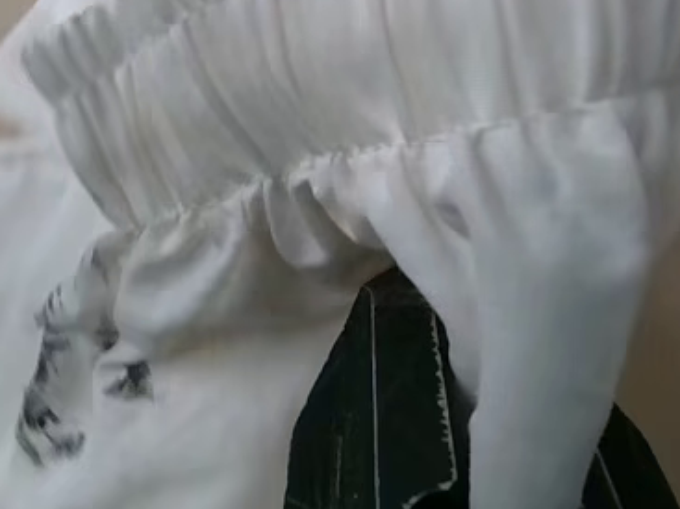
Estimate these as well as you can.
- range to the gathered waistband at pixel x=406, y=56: 0.066 m
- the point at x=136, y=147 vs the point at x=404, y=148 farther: the point at x=136, y=147
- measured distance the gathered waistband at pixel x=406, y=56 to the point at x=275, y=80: 0.016 m
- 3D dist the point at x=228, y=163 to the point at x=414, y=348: 0.033 m
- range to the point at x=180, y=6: 0.084 m
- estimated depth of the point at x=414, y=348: 0.066 m
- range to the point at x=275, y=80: 0.076 m
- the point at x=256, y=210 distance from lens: 0.085 m
